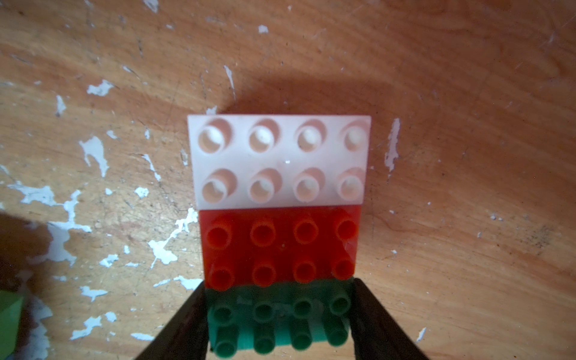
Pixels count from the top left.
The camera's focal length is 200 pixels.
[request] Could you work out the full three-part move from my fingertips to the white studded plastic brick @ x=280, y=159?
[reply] That's 2 mm left, 59 mm up and 8 mm forward.
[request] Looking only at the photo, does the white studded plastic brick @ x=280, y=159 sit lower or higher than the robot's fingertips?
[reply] The white studded plastic brick @ x=280, y=159 is higher in the photo.
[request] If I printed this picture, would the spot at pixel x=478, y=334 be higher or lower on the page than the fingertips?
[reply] The spot at pixel x=478, y=334 is lower in the picture.
